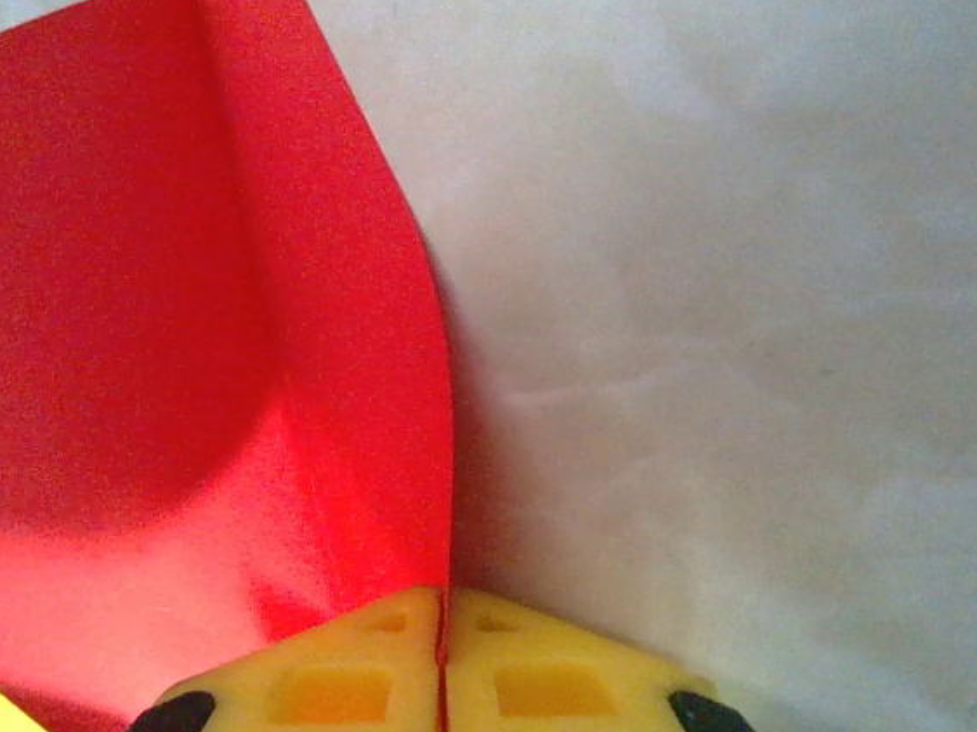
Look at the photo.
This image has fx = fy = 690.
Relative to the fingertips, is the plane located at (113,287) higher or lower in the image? higher
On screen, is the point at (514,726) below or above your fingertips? below
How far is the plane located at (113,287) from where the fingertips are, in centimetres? 6.9 cm
